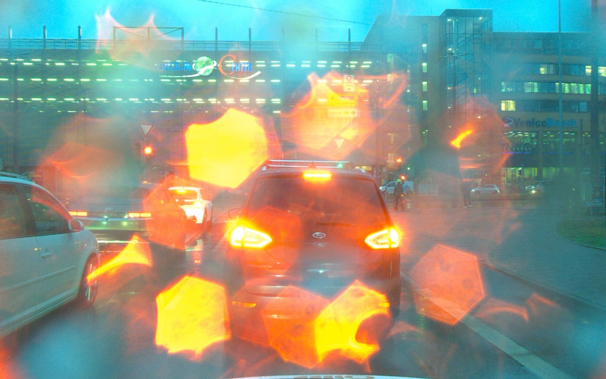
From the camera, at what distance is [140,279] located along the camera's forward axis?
965cm

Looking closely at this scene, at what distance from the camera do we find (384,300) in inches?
186

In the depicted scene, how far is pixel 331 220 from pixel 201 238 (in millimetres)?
13675

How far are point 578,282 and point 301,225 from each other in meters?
5.38

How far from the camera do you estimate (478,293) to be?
7.66 metres

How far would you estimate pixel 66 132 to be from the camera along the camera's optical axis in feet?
261

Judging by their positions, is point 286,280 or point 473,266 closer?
point 286,280

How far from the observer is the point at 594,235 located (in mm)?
13346

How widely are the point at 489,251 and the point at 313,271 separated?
7736 mm

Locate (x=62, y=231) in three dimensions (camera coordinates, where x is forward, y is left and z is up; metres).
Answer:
(5.67, 2.74, -0.48)

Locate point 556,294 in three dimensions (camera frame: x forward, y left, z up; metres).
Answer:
(7.53, -3.67, -1.51)

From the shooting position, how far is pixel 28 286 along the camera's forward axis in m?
4.78

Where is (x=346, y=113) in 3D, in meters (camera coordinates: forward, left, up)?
(27.18, -2.04, 3.72)

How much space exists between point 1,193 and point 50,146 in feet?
275

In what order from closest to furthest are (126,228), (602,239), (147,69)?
(126,228), (602,239), (147,69)

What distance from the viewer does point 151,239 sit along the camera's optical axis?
9800 millimetres

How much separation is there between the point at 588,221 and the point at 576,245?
21.7ft

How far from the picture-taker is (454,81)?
45086mm

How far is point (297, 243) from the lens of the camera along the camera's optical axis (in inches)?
184

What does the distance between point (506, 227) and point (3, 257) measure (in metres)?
14.2

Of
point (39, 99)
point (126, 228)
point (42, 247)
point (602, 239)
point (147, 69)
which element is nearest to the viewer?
point (42, 247)

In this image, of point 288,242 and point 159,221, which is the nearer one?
point 288,242

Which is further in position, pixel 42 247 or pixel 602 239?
pixel 602 239
